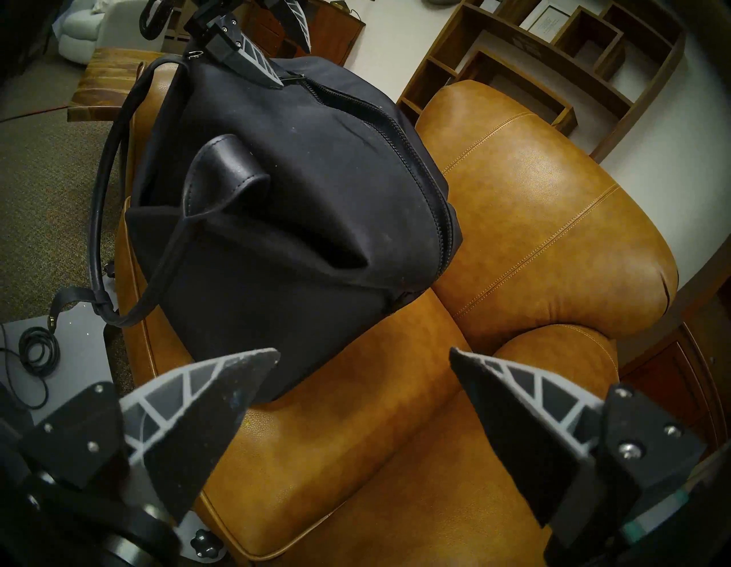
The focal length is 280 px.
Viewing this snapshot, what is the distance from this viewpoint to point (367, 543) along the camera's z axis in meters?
0.179

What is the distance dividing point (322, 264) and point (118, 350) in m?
0.722

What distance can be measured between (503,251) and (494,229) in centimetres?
5.1

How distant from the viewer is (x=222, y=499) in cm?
23.2

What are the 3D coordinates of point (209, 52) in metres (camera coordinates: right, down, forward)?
(-0.143, -0.211, 0.220)

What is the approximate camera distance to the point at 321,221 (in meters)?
0.182

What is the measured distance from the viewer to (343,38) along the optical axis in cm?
209.0

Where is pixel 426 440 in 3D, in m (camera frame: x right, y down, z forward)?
(0.074, 0.186, 0.299)

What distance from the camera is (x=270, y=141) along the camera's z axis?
0.599ft

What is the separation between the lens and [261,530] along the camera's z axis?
8.96 inches

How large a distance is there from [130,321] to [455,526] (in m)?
0.307

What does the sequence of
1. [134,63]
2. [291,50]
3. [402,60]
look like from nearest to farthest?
[134,63] → [402,60] → [291,50]

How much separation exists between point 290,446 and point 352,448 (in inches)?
2.86

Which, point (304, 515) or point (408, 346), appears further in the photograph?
point (408, 346)

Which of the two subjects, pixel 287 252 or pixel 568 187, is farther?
pixel 568 187

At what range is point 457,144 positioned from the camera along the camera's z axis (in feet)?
2.176

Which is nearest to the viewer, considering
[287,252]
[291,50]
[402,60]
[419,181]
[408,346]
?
[287,252]

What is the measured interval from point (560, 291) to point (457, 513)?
50.6 cm

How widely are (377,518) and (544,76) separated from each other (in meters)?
1.987

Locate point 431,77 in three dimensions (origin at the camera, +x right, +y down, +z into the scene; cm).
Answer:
(43.4, -123.9, 159.5)

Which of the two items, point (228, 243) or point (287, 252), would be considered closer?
point (287, 252)

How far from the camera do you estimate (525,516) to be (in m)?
0.186

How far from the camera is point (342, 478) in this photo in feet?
0.931
